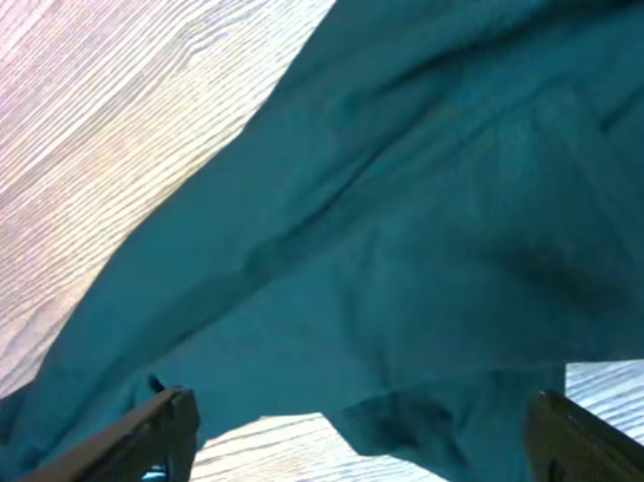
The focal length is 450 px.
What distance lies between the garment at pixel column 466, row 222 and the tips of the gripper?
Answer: 16cm.
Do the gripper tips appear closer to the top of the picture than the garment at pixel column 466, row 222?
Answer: No.
